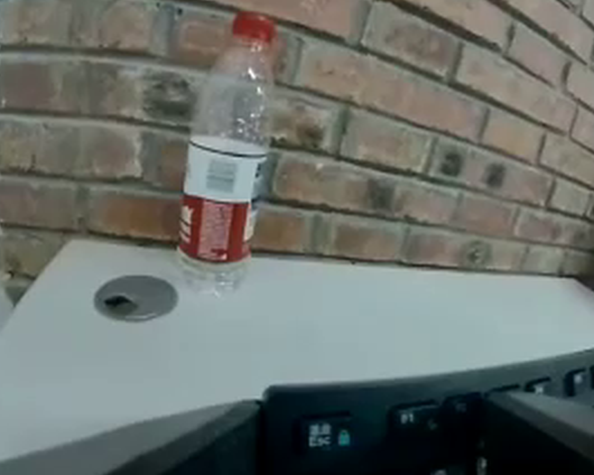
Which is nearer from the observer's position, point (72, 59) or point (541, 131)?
point (72, 59)

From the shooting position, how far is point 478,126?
1.207 ft

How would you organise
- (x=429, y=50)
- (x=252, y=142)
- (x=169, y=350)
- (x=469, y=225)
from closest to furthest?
1. (x=169, y=350)
2. (x=252, y=142)
3. (x=429, y=50)
4. (x=469, y=225)

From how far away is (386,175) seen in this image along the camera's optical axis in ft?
1.228

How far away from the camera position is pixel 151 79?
0.968 feet

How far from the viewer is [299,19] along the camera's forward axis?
29.4cm

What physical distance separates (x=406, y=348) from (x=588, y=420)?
0.737ft

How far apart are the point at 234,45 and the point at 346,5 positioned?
0.139m

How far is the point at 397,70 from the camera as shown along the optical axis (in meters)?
0.327

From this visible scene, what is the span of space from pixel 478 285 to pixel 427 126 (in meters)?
0.231

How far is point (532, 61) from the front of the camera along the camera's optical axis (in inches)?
13.49

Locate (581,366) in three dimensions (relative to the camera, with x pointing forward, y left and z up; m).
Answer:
(0.111, -0.122, -0.059)

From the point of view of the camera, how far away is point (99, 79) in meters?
0.286

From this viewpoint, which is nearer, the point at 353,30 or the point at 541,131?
the point at 353,30

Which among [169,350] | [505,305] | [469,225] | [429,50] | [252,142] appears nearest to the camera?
[169,350]

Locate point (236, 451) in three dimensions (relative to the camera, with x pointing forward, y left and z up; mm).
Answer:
(85, 18, -58)

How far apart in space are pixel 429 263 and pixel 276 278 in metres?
0.218

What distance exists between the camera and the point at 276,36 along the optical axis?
0.298 m

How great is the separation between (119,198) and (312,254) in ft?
0.704

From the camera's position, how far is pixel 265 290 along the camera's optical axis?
32.4 centimetres

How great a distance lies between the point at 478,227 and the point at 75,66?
504mm

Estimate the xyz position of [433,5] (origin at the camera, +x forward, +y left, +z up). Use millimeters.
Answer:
(303, -137, 253)

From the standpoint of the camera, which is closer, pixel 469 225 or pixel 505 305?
pixel 505 305
